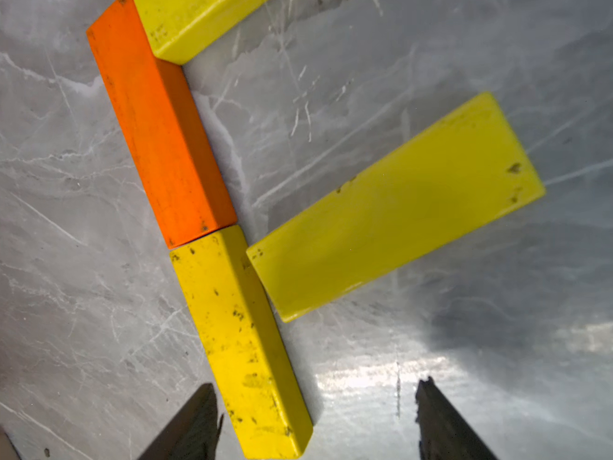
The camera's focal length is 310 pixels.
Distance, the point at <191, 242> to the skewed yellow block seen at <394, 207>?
Between the point at <191, 242> and the skewed yellow block seen at <394, 207>, the distance is 8.1 cm.
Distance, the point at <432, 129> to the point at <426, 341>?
Between the point at <432, 129> and the point at <426, 341>, the distance is 6.9 cm.
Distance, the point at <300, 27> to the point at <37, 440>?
Between the point at <300, 27> and the point at <37, 440>, the distance is 32.3 cm.
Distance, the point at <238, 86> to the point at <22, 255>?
Between the point at <238, 86> and the point at <22, 255>, the distance is 18.8 cm.
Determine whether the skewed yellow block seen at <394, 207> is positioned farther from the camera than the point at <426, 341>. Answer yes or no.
No.
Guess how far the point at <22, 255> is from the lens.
The point at <22, 255> appears at a camera distance of 20.6 cm.
